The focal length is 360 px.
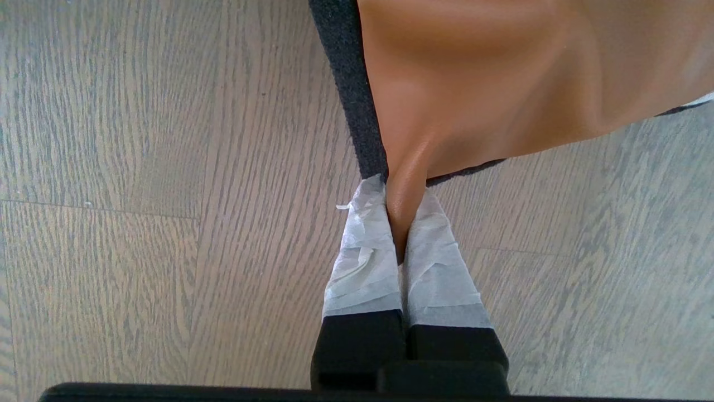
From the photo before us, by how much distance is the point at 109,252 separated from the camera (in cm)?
28.3

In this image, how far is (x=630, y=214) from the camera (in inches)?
15.56

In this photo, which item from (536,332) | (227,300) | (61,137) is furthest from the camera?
(536,332)

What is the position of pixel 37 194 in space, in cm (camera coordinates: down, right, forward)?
(-0.8, -22.7, 25.6)

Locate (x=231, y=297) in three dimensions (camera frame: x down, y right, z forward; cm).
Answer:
(8.1, -11.2, 32.3)

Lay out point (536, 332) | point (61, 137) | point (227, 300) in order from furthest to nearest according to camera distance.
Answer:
point (536, 332)
point (227, 300)
point (61, 137)

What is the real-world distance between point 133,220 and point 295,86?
0.161 metres

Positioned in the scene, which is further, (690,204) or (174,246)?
(690,204)

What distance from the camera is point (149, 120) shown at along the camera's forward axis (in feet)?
0.844

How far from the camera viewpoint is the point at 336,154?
0.300 meters

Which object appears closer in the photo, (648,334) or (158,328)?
(158,328)

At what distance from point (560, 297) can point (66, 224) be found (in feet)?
1.568

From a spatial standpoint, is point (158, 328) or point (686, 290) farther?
point (686, 290)

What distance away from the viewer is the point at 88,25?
0.229 meters

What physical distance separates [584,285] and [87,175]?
0.492m

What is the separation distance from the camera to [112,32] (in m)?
0.233

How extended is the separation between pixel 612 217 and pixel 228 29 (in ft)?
1.343

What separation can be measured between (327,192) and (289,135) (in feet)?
0.186

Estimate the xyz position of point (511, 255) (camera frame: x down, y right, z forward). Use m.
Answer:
(0.051, 0.157, 0.376)

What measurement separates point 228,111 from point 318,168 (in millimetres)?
80

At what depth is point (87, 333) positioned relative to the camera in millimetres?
303

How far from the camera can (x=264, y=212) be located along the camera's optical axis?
0.303 m

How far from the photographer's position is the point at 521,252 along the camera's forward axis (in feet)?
1.239
